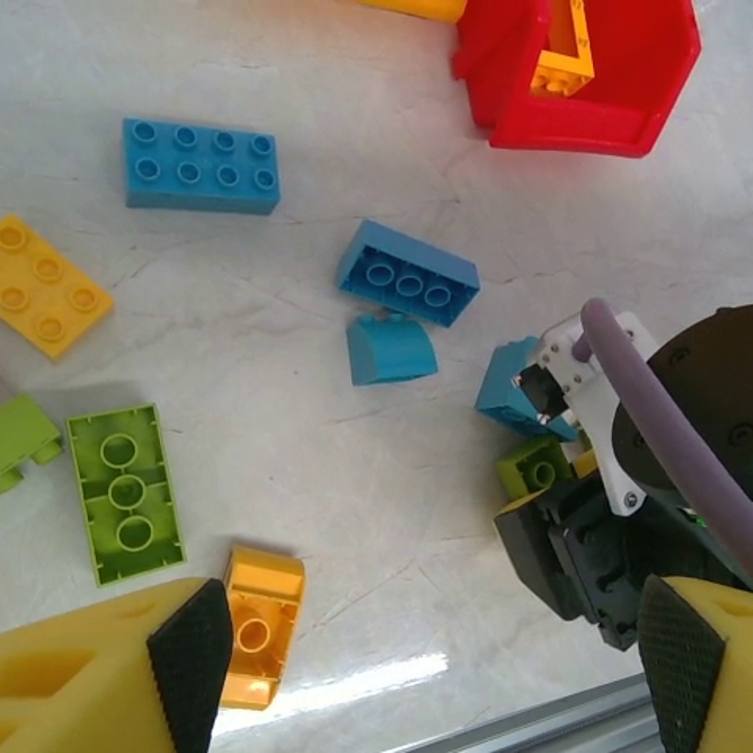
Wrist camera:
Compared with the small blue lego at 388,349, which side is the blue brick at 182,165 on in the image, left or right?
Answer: Left.
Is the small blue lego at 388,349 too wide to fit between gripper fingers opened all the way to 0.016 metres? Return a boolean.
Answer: True
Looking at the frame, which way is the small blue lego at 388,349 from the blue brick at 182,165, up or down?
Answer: Down.
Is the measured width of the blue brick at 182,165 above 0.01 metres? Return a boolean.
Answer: True
